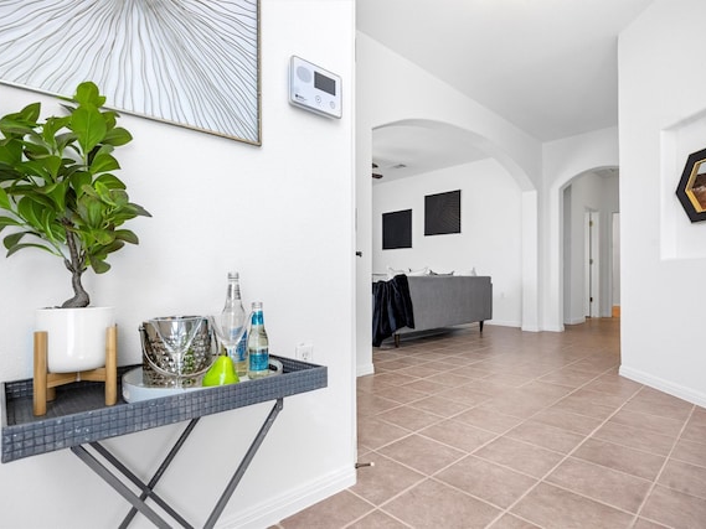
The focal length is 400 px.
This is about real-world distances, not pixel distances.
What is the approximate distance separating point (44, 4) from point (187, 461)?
130 cm

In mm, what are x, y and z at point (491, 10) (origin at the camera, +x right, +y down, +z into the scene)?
(1122, -2059, 3255)

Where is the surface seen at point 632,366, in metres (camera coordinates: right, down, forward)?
(2.36, 0.86, 3.44)

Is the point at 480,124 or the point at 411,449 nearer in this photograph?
the point at 411,449

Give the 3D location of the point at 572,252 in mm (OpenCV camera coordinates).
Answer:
(3974, -224, 7321)

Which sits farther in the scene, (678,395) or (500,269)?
(500,269)

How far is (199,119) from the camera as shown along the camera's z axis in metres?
1.26

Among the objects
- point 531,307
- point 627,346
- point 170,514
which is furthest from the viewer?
point 531,307

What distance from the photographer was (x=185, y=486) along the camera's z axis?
119 cm

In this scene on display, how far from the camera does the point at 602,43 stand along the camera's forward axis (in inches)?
148

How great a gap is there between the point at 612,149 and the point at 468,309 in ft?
9.87

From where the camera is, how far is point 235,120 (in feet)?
4.39

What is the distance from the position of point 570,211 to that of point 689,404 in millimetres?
5119

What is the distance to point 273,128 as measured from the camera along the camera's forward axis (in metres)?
1.47

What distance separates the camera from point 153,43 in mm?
1160

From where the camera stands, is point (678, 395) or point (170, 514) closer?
point (170, 514)

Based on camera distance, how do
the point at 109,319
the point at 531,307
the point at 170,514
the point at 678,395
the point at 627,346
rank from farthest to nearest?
the point at 531,307, the point at 627,346, the point at 678,395, the point at 170,514, the point at 109,319

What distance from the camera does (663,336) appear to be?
3.11 m

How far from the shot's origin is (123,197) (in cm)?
86

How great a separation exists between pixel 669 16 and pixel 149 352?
4143 mm

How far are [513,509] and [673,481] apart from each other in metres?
0.79

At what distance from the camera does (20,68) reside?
3.11 ft

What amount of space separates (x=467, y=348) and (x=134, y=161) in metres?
4.33
